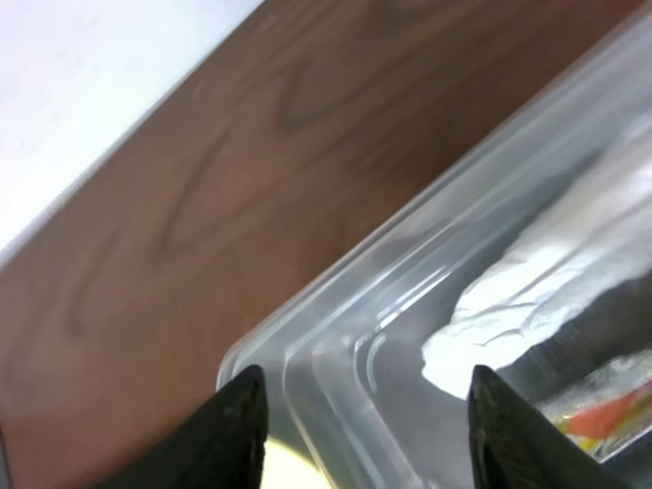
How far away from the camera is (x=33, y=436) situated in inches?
15.00

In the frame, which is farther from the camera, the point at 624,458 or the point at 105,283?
the point at 105,283

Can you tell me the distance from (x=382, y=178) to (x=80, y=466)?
0.317 meters

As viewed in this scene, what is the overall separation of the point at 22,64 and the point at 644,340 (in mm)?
380

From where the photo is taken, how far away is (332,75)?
0.292m

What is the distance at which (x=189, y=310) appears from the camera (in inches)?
12.73

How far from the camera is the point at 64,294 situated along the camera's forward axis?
1.260ft

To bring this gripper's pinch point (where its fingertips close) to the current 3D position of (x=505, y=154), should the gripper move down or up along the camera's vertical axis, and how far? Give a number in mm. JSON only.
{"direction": "up", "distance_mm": 84}

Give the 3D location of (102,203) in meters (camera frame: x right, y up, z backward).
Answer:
(-0.182, 0.034, -0.377)

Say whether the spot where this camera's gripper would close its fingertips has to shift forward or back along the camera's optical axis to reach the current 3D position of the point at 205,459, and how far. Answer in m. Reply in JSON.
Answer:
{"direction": "back", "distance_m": 0.031}

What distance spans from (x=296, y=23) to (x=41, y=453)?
1.279 ft

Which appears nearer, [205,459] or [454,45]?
[205,459]

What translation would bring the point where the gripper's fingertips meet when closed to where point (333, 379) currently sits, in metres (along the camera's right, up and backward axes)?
(-0.003, -0.044, -0.161)

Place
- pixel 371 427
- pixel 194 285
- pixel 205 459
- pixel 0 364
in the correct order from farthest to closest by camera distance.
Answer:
pixel 0 364 > pixel 194 285 > pixel 371 427 > pixel 205 459

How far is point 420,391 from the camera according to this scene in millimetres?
239

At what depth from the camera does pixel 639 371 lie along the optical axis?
0.174 meters

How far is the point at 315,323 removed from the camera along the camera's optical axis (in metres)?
0.274

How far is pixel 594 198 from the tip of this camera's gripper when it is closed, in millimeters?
151

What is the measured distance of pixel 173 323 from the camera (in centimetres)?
32.8

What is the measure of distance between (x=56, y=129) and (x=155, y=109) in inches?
2.77

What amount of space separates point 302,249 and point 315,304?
0.037 meters

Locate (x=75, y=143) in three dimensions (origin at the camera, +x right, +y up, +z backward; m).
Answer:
(-0.194, 0.079, -0.358)

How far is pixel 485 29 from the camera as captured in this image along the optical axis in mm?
248

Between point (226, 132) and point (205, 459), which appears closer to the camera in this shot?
point (205, 459)

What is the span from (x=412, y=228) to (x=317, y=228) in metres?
0.063

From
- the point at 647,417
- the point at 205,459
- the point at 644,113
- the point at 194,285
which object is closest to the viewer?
the point at 205,459

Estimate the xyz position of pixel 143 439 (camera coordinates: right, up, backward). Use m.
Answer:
(-0.131, -0.141, -0.328)
